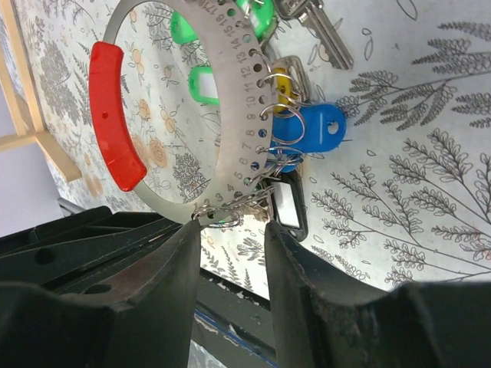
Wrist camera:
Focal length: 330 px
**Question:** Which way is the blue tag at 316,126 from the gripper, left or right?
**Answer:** right

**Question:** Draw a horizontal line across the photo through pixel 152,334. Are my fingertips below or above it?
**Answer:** In the photo, the fingertips are above pixel 152,334.

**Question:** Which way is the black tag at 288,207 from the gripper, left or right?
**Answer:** right

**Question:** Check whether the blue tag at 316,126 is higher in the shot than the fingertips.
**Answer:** Yes.

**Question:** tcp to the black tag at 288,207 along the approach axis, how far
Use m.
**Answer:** The black tag at 288,207: 0.035 m.

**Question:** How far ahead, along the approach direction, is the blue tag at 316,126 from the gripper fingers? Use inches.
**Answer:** 1.4 in forward.

